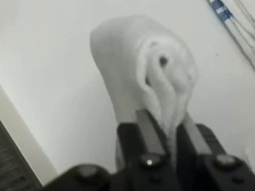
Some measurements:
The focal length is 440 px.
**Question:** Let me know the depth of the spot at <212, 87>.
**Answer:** 483mm

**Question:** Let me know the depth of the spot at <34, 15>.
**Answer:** 539mm

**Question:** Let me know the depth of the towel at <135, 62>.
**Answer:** 170mm

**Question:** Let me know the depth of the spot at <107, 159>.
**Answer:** 523mm

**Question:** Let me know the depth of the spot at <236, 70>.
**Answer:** 475mm

